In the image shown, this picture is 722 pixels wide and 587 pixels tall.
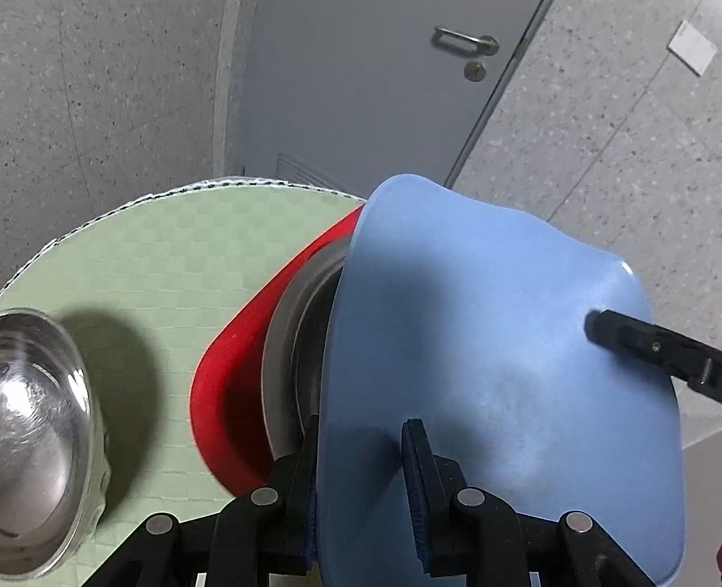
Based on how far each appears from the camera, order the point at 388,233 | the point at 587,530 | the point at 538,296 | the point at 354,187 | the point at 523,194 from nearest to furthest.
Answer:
the point at 587,530 < the point at 388,233 < the point at 538,296 < the point at 523,194 < the point at 354,187

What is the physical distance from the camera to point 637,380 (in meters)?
0.179

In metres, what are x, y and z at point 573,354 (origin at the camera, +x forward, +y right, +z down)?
(0.195, 0.135, 0.035)

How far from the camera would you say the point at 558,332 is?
19.9 cm

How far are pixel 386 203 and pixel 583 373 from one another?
161 mm

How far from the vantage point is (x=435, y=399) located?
154 mm

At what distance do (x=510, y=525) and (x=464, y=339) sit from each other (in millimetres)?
121

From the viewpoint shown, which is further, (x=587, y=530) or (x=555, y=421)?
(x=555, y=421)

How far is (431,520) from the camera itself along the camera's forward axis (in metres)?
0.067

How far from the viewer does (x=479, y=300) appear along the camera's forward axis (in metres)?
0.184

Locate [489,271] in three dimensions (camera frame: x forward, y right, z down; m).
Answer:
(0.187, 0.070, -0.013)

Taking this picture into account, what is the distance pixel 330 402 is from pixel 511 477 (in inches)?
4.82

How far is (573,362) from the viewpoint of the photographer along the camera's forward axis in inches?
7.60

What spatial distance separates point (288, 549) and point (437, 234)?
0.481 ft

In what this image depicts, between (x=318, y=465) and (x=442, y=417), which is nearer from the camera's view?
(x=318, y=465)

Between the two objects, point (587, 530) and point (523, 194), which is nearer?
point (587, 530)

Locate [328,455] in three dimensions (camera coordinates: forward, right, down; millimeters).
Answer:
(95, -10, 47)

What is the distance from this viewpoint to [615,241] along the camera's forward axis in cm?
52.5

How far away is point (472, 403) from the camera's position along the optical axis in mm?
168

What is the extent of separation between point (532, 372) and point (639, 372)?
86 millimetres

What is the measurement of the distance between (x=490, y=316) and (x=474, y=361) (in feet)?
0.092

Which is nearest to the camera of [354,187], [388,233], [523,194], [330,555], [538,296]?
[330,555]

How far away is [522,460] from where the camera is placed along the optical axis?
16.6 centimetres
